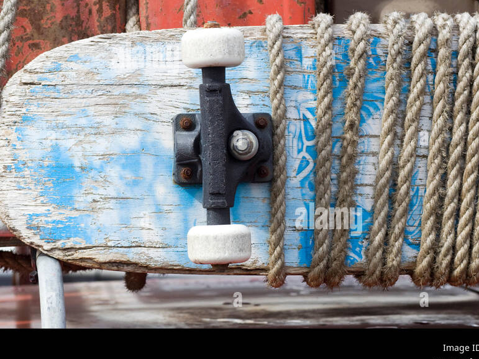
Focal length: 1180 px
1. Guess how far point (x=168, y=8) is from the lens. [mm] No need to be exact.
~1042 mm
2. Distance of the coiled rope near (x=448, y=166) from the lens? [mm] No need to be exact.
~947 mm
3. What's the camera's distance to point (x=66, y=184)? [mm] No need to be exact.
~943 mm
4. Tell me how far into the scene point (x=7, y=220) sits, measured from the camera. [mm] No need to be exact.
~947 mm
